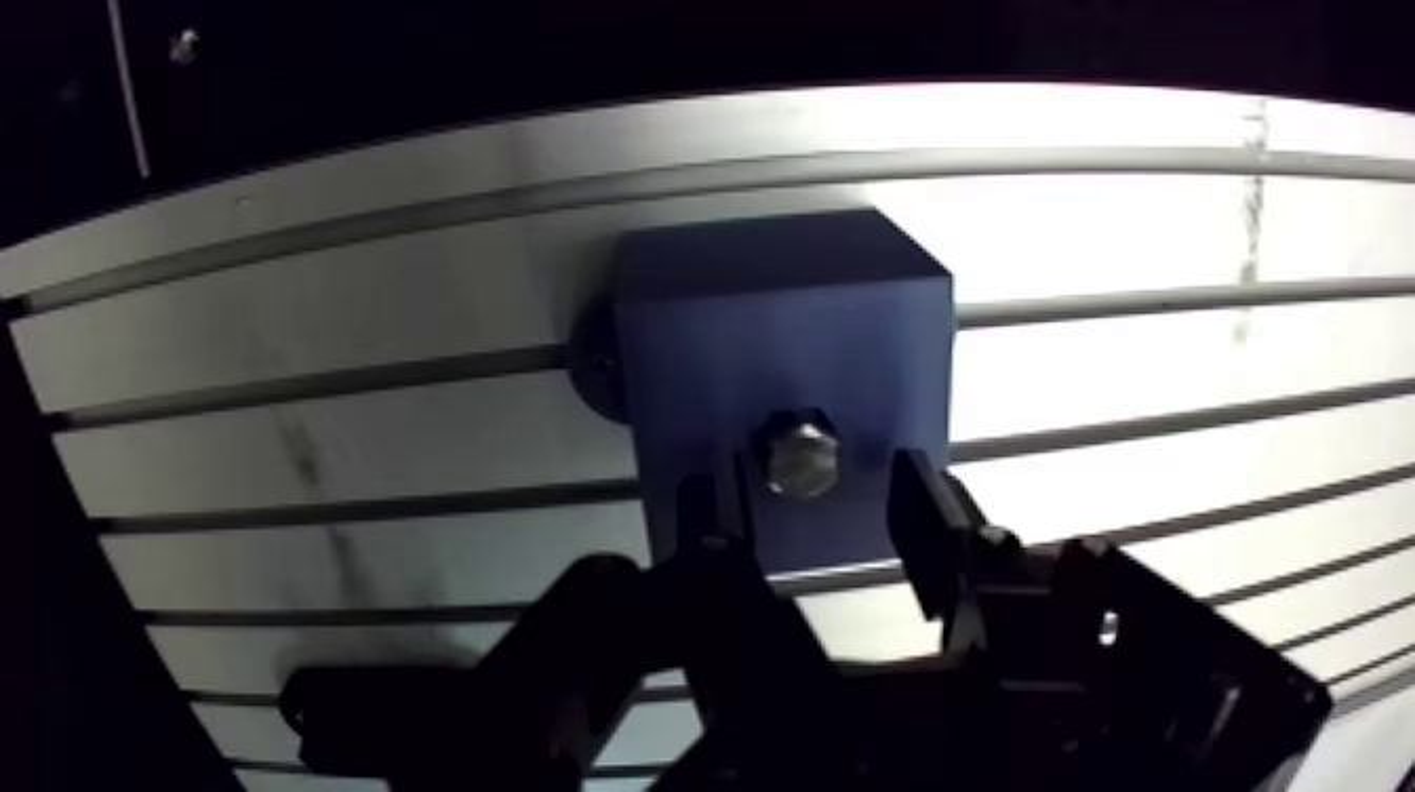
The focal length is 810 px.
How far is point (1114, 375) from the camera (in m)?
0.255
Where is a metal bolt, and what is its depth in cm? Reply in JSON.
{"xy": [803, 447], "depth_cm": 17.6}
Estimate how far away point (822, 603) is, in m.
0.295
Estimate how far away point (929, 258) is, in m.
0.180
